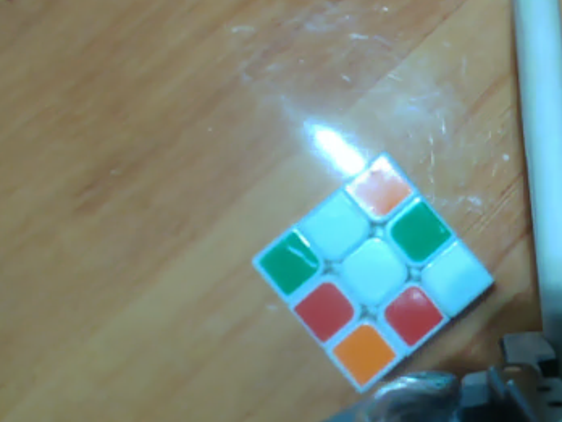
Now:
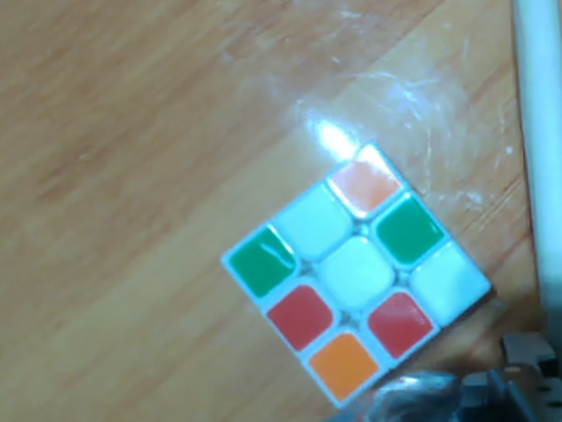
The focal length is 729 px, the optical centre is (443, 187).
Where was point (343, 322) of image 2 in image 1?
[362, 315]
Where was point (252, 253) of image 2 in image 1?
[280, 254]
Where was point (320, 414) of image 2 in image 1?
[339, 402]
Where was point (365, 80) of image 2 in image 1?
[373, 95]
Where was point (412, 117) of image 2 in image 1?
[416, 129]
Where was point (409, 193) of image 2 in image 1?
[419, 197]
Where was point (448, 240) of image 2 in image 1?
[454, 239]
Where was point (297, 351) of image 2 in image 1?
[323, 342]
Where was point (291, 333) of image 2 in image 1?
[316, 326]
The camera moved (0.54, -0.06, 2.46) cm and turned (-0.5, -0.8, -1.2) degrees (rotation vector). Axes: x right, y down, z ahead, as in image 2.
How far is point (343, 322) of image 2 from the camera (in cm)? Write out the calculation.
In image 1: (362, 315)
Lens distortion: small
With the camera's turn undone = (362, 315) rotated by (0.5, 0.8, 1.2) degrees = (370, 307)
Parallax in x = 370 − 343 = 27 px
Pixels from centre = 370 − 443 = -73 px
Depth = (focal length × move right − pixels from centre × move ahead) / parallax = (729 × 0.54 − (-73) × 2.46) / 27 = (393.66 − (-179.58)) / 27 = 573.24 / 27 = 21.2 cm
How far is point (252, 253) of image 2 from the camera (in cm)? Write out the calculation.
In image 1: (280, 254)
Lens distortion: small
With the camera's turn undone = (280, 254) rotated by (0.5, 0.8, 1.2) degrees = (289, 244)
Parallax in x = 289 − 252 = 37 px
Pixels from centre = 289 − 443 = -154 px
Depth = (focal length × move right − pixels from centre × move ahead) / parallax = (729 × 0.54 − (-154) × 2.46) / 37 = (393.66 − (-378.84)) / 37 = 772.5 / 37 = 20.9 cm
